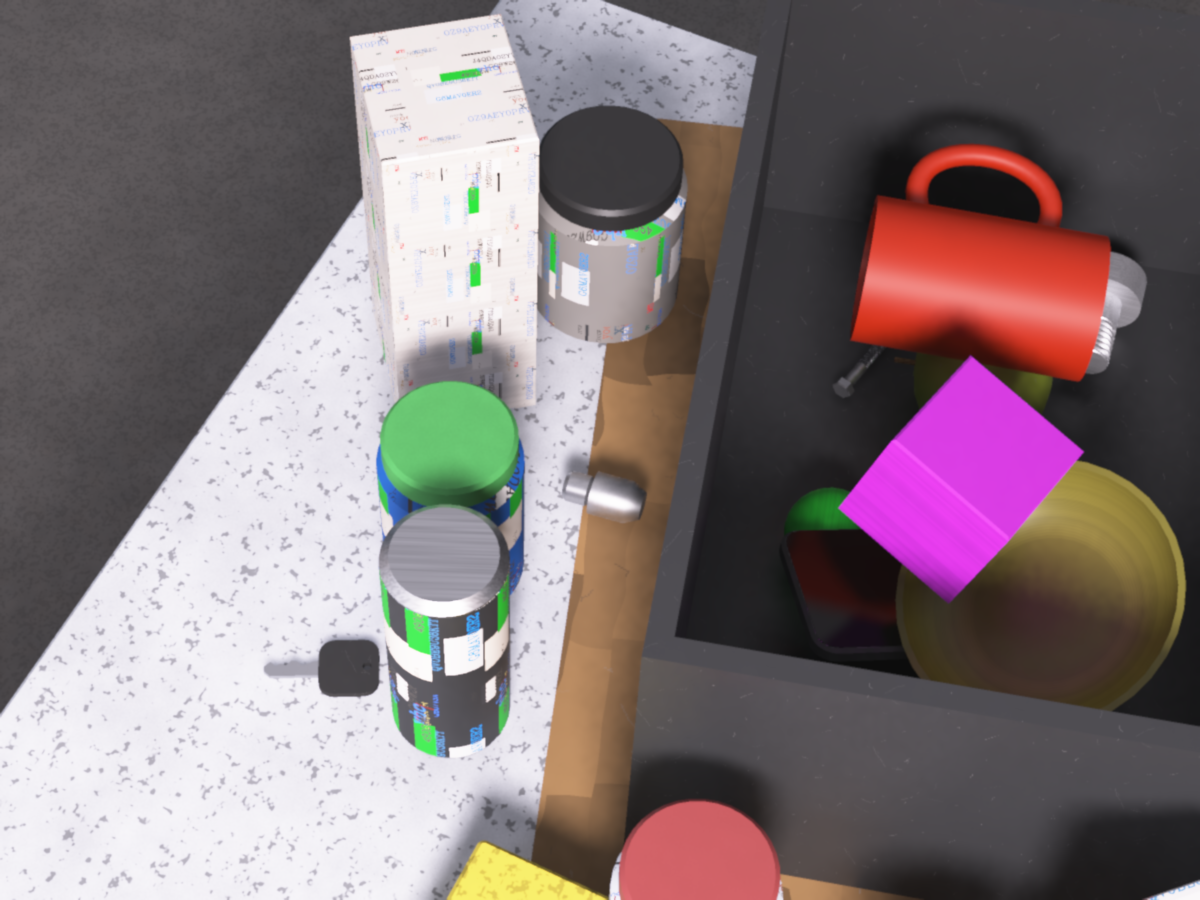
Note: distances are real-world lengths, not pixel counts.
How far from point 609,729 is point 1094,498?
237mm

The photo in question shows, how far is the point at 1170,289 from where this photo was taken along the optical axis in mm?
1174

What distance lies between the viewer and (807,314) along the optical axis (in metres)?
1.157

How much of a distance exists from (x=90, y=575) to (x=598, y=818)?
36.85 inches

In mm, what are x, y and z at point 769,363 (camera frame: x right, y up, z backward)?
(85, 43, -1139)

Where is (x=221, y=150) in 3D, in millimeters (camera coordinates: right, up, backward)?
(-347, 275, -2098)

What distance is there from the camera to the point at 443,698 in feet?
3.168

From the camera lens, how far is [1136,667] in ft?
3.104

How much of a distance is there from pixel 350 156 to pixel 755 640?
3.764ft

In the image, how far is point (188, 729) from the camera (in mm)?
1021

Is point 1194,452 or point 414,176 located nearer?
point 414,176

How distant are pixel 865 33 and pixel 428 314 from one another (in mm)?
248

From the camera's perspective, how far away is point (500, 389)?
3.634ft

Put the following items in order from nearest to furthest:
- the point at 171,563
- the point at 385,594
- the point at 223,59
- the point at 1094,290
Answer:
the point at 385,594 < the point at 1094,290 < the point at 171,563 < the point at 223,59

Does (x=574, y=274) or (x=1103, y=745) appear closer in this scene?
(x=1103, y=745)

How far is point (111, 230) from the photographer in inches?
80.35

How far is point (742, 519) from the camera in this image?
1087mm
